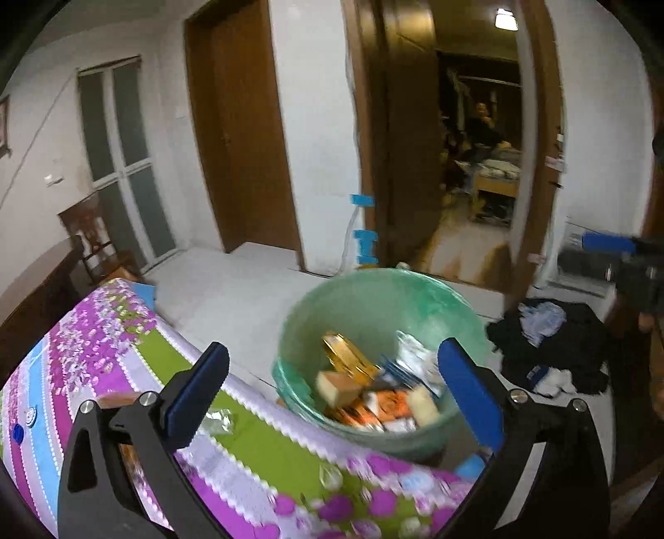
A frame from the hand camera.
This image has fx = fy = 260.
In this image, the depth of the spot at pixel [499, 149] is roughly 2.32 meters.
Between the spot at pixel [233, 235] and the spot at pixel [347, 239], the one lying at greater depth is the spot at pixel [233, 235].
When the spot at pixel [214, 251] and the spot at pixel [406, 273] are compared by distance to the camera, the closer is the spot at pixel [406, 273].
The distance between the lens and the spot at pixel [496, 224] is 2.15 meters.
In the real scene, the spot at pixel [496, 224] and the spot at pixel [406, 273] are separated by 2.39 meters, point to point.
In this image, the depth of the spot at pixel [343, 384] is roughly 0.30 meters.
Taking depth into account, the spot at pixel [343, 384] and the spot at pixel [214, 251] are 2.21 meters apart.
